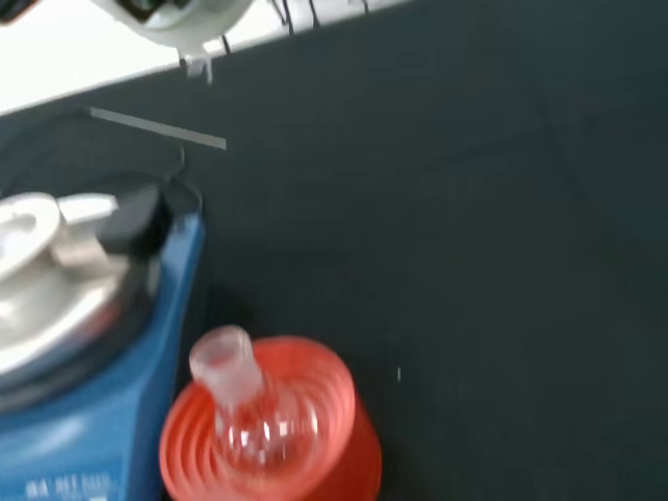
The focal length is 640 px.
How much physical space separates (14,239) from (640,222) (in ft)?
1.18

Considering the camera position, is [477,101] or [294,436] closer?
[294,436]

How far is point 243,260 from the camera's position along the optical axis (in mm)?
463

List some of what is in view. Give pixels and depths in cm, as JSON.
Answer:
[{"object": "flask", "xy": [248, 420], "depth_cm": 28.1}, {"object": "stand", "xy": [326, 428], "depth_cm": 28.9}]

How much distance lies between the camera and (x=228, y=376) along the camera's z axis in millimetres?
262

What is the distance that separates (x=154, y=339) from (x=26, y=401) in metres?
0.07

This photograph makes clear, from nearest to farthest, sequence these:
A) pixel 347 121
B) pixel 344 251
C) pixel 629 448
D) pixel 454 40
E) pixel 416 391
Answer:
pixel 629 448
pixel 416 391
pixel 344 251
pixel 347 121
pixel 454 40

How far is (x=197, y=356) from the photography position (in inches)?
10.30

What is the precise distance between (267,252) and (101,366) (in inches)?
6.42

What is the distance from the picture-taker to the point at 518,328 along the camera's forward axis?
1.150ft

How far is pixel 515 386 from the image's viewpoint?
32.3 centimetres

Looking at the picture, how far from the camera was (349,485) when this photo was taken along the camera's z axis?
0.910ft

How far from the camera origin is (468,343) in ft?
1.15

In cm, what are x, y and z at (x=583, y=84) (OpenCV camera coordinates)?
(19.7, -13.4, 51.4)

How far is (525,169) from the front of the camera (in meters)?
0.45

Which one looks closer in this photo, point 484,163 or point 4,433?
point 4,433

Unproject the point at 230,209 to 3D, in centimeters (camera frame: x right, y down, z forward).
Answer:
(-8.7, -3.4, 51.9)

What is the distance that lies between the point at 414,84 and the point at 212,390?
40.6cm
